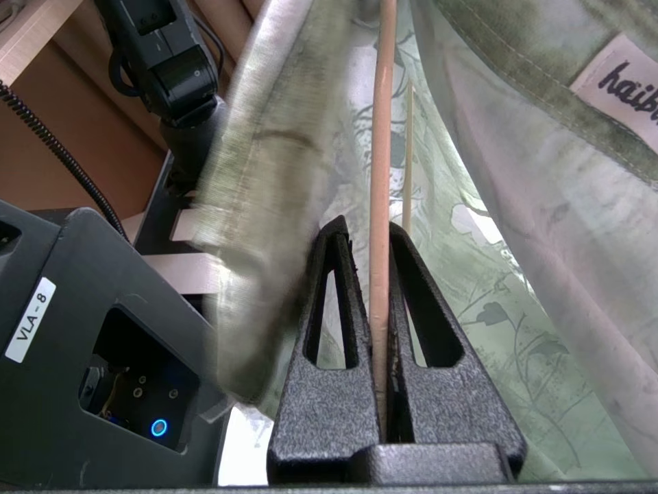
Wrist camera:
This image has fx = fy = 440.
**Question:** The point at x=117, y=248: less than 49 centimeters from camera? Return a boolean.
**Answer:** true

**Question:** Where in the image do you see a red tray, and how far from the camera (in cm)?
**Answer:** I can't tell, because I don't see any red tray.

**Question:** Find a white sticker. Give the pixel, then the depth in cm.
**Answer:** x=30, y=318, 21.2 centimeters

